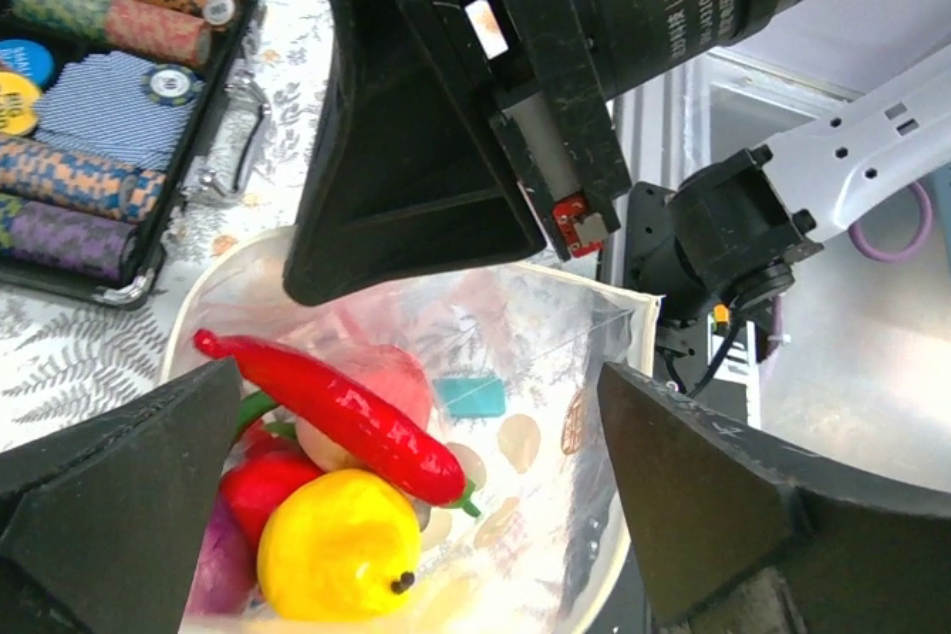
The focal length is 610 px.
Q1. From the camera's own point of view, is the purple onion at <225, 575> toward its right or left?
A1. Left.

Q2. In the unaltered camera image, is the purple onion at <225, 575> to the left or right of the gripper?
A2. Left.

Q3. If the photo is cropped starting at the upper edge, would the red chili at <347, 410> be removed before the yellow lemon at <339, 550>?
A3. Yes.

